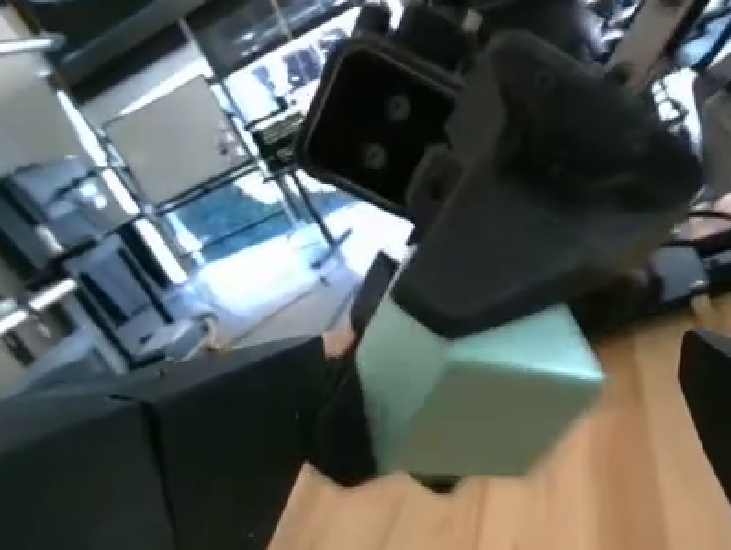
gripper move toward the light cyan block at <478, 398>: 0.2 inches left / 0.1 inches down / 0.3 inches back
